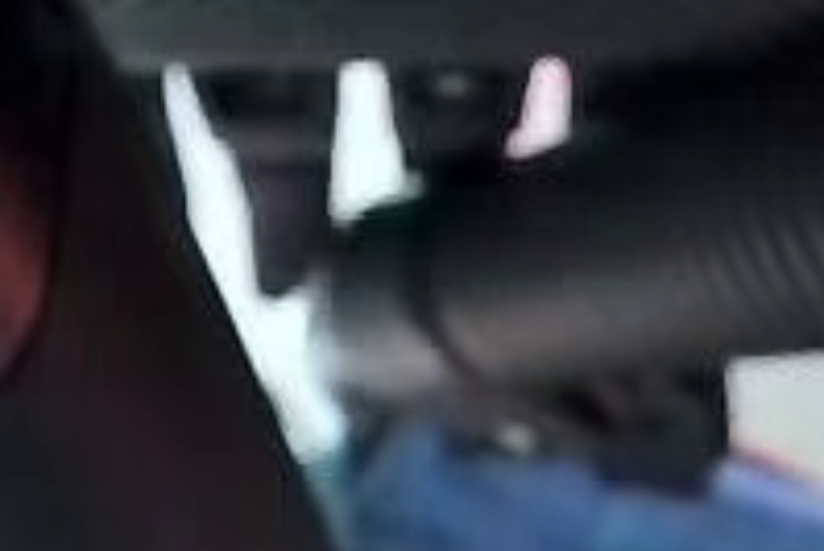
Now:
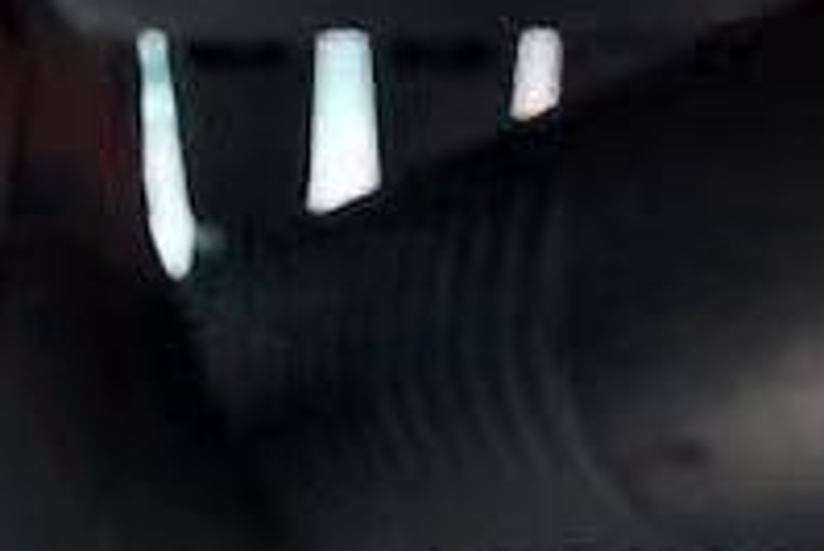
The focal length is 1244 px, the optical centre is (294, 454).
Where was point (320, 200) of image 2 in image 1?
hidden
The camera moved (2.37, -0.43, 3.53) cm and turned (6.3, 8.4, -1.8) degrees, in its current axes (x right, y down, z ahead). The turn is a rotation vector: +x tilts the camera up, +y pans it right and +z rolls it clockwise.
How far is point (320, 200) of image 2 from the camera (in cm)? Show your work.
Match in image 1: hidden, so can't triangulate
Estimated depth: about 11.9 cm
